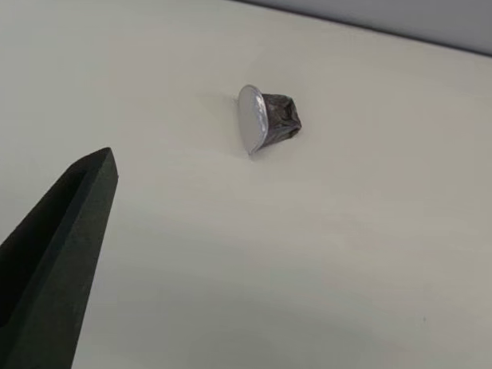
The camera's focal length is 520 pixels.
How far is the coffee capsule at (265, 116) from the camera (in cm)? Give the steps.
Physical size ≈ 3.1 cm
Opposite edges: (255, 87), (275, 144)
Size in pixels = √((275 - 255)² + (144 - 87)²) = 60 px
Distance from the camera = focal length × physical size / size in pixels = 520 × 3.1 / 60 = 26.9 cm
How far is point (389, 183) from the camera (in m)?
0.281
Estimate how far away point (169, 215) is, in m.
0.281
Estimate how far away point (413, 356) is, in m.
0.264
